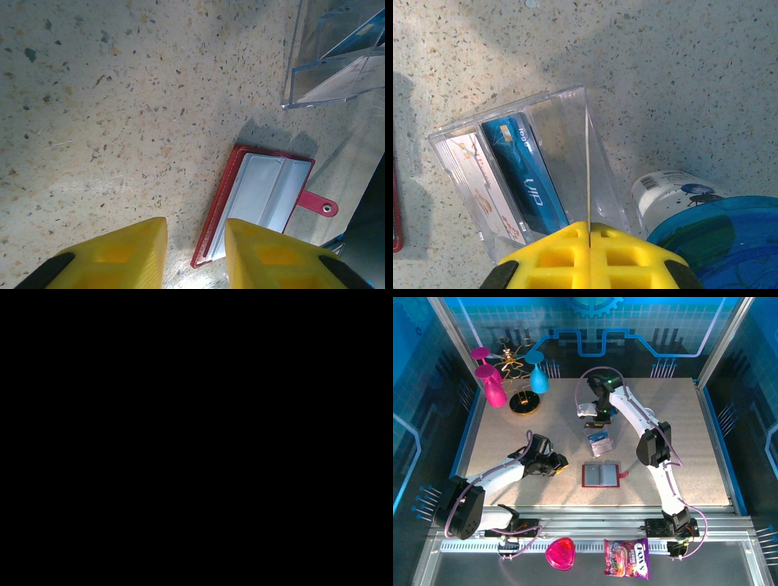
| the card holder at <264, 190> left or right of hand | Right |
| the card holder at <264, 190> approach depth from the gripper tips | 0.097 m |
